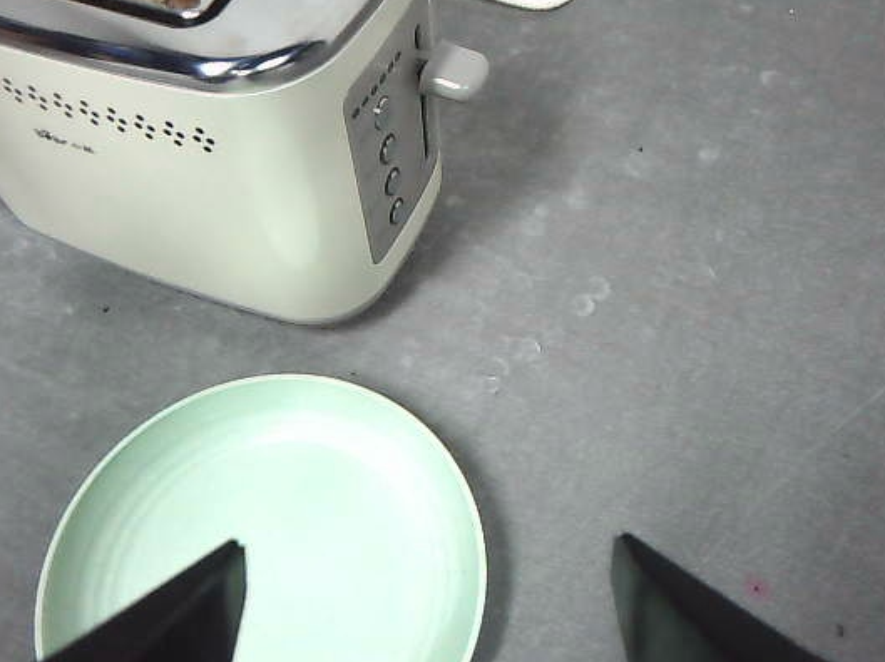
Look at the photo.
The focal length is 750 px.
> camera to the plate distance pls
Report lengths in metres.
0.366 m
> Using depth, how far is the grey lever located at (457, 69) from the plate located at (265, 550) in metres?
0.245 m
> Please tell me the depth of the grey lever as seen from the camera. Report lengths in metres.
0.347 m
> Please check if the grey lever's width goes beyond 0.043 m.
no
